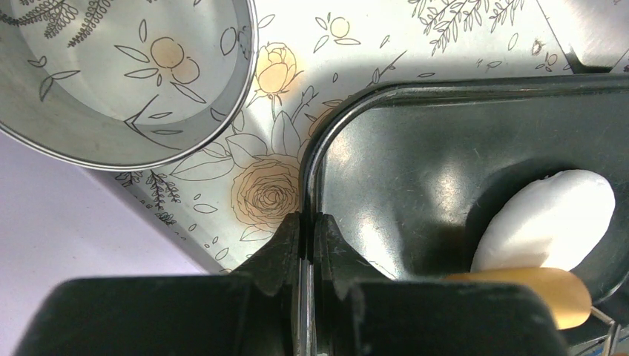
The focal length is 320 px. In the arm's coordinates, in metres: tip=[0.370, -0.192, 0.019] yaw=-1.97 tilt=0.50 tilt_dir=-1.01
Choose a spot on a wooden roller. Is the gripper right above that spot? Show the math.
Wooden roller: at (558, 285)
Spot straight below the gripper: (306, 211)
Error right in the picture ≈ 0.150 m
Error up in the picture ≈ -0.059 m
Picture right, in the arm's axes = (cos(yaw), sin(yaw)) = (cos(-1.97), sin(-1.97)) = (-0.389, -0.921)
Picture up, in the arm's axes = (-sin(yaw), cos(yaw)) = (0.921, -0.389)
Move = error right * picture right + error up * picture up = 0.150 * (-0.389, -0.921) + (-0.059) * (0.921, -0.389) = (-0.113, -0.115) m
Goal = tip + move = (0.370, -0.192) + (-0.113, -0.115) = (0.257, -0.307) m
Distance to move = sqrt((-0.113)^2 + (-0.115)^2) = 0.161 m
Lined up (within 0.02 m)? 0.161 >= 0.02, so no
